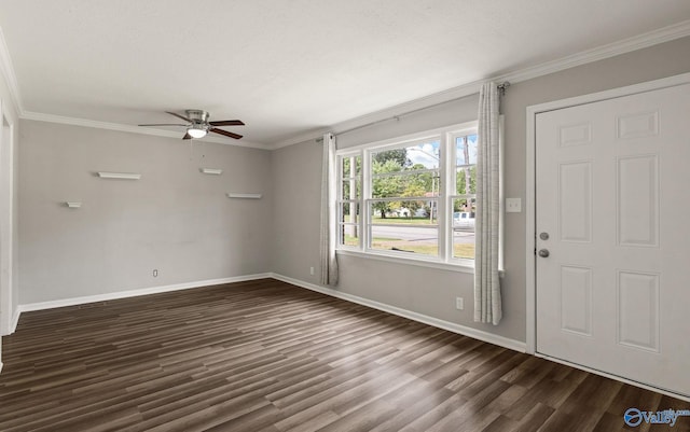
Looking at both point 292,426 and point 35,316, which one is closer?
point 292,426

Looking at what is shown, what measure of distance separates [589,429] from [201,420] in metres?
2.46

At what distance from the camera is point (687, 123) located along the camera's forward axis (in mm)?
2492

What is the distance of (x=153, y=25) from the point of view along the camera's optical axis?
253cm

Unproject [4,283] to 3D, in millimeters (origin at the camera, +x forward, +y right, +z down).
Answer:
(3705, -3638, 726)

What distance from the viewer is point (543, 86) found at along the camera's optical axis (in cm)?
323

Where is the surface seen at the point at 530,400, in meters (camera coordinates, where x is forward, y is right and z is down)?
(2.49, 1.34, 1.33)

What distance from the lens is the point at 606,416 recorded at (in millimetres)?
2291

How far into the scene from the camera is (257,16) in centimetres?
242

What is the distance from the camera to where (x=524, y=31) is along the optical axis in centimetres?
262

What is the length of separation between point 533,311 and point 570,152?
4.92 feet

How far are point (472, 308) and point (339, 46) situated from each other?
2.94m

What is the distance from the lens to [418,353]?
3.31 m

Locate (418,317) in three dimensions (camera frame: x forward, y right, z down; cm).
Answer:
(430, 92, 126)

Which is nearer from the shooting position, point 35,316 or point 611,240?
point 611,240

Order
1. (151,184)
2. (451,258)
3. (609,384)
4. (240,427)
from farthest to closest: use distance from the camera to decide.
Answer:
(151,184) > (451,258) > (609,384) > (240,427)

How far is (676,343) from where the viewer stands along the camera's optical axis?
253cm

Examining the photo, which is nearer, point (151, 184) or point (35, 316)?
point (35, 316)

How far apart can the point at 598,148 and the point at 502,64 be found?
111 cm

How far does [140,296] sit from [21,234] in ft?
5.74

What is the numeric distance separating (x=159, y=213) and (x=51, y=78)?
2685 millimetres

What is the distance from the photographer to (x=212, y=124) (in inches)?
177

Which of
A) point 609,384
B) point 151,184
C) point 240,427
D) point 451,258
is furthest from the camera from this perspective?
point 151,184
